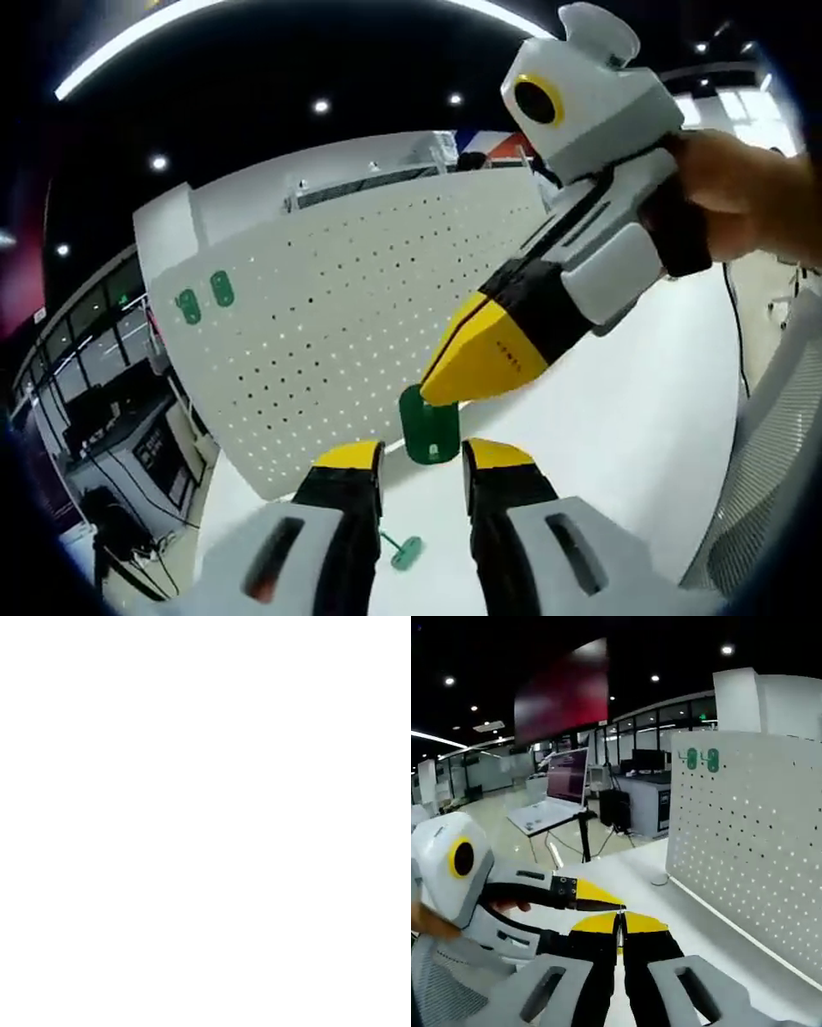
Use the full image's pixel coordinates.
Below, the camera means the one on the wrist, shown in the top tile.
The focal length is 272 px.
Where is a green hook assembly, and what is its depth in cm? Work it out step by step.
Location: (428, 426)
Edge pixels: (401, 428), (459, 418)
Size in pixels = √((459 − 401)² + (428 − 418)²) = 59 px
True size ≈ 2.5 cm
Depth = focal length × true size / size in pixels = 272 × 2.5 / 59 = 11.5 cm
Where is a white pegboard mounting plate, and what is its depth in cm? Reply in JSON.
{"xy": [347, 322], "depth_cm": 34.8}
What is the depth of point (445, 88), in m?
2.483
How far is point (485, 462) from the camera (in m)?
0.085
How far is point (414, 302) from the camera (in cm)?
38.9
